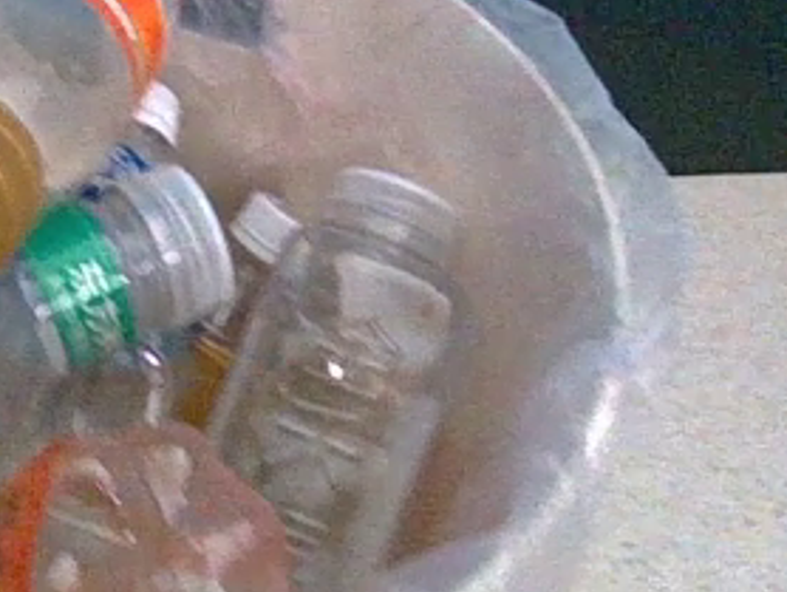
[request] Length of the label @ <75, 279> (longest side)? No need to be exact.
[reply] about 4 cm
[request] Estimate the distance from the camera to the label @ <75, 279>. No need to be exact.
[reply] about 26 cm
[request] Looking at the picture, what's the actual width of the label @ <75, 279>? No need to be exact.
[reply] about 2 cm
